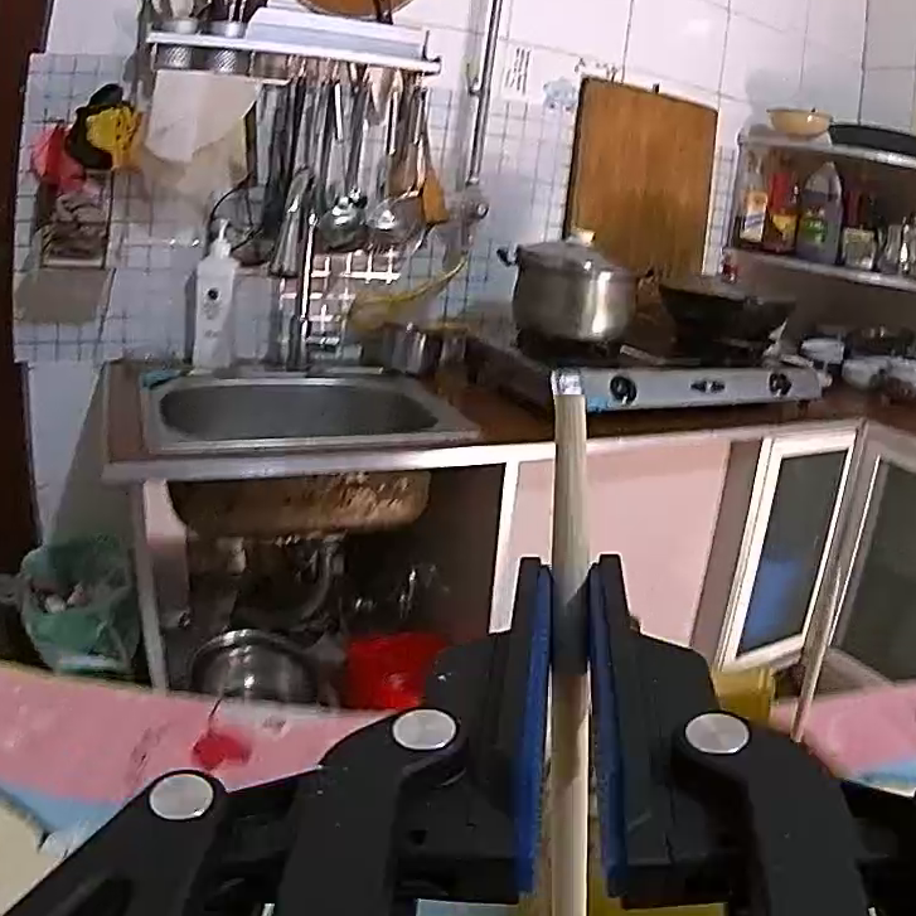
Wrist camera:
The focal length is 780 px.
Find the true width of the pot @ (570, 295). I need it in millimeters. Approximately 241 millimeters
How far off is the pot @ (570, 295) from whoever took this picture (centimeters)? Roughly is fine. Approximately 143 centimeters
